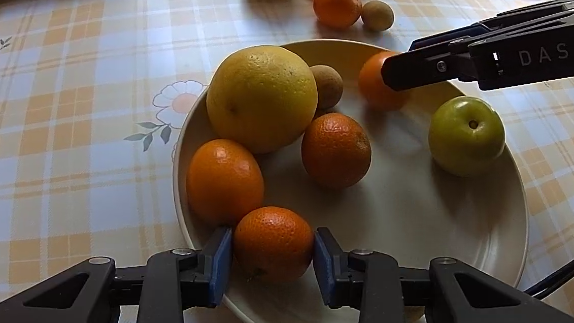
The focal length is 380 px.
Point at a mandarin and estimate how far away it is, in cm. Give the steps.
Location: (271, 242)
Edges: (273, 206), (273, 283)
Apparent span = 283 - 206 = 77 px
Real span: about 2.9 cm
Distance = focal length * real span / apparent span = 380 * 2.9 / 77 = 14.3 cm
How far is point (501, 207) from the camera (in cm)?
19.0
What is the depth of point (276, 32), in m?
0.28
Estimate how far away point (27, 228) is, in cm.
16.7
